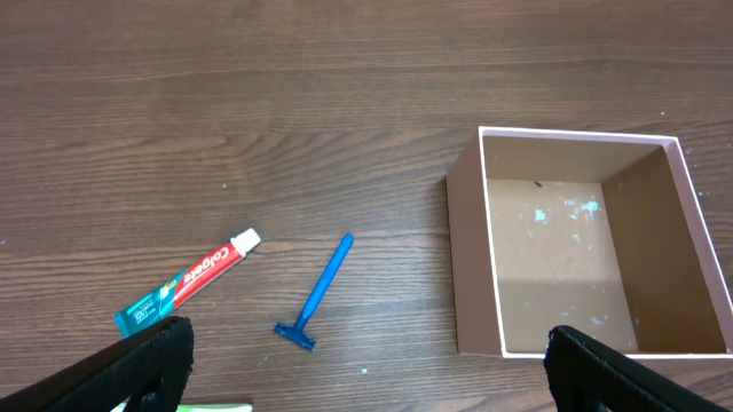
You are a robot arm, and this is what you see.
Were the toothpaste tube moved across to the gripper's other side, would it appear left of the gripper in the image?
No.
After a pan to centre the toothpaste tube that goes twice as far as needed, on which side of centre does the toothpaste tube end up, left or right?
Right.
